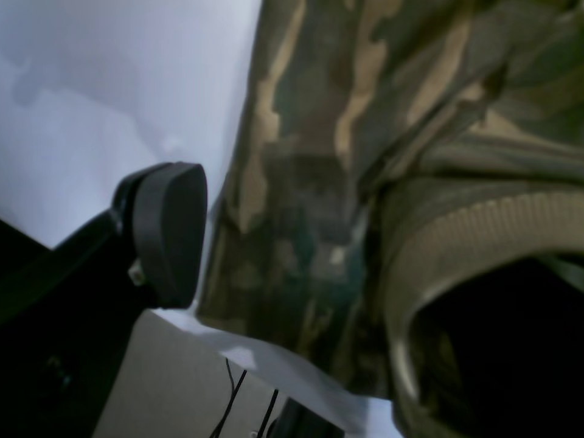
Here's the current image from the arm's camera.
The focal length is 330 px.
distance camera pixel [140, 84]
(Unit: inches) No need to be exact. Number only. 8
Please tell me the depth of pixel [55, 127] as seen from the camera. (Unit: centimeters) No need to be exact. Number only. 22
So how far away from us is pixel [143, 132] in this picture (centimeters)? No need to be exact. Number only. 20
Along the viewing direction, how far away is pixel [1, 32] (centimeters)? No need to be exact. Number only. 22
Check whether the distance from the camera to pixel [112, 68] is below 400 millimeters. Yes.
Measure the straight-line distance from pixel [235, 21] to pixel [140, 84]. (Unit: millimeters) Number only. 68
